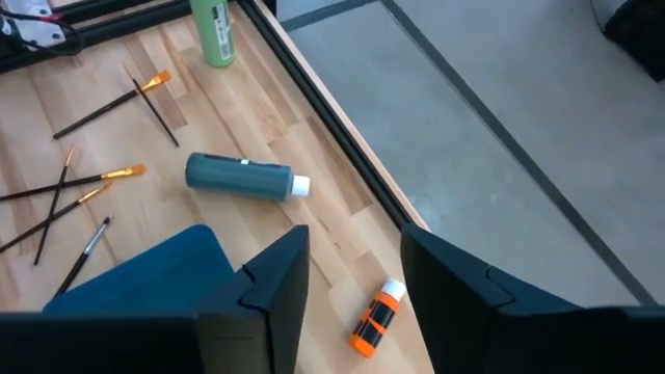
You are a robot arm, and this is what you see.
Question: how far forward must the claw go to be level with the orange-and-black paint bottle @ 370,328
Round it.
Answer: 9 inches.

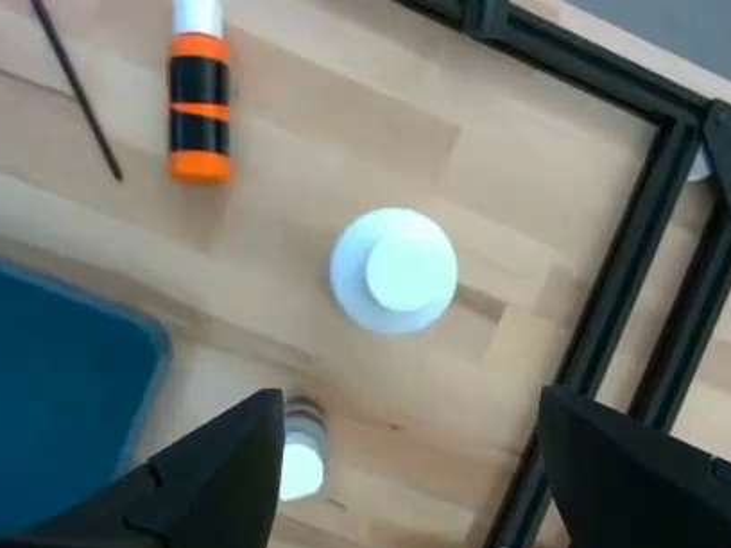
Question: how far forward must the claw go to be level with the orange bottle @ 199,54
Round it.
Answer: 10 inches.

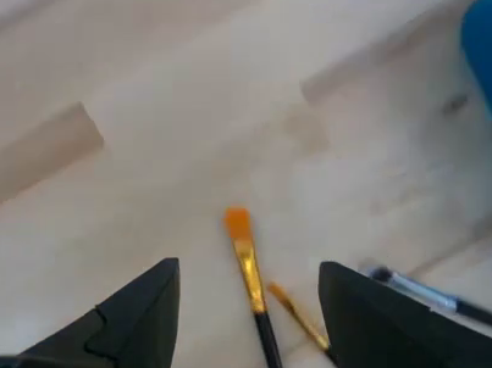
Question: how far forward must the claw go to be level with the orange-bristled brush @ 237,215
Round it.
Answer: 3 inches.

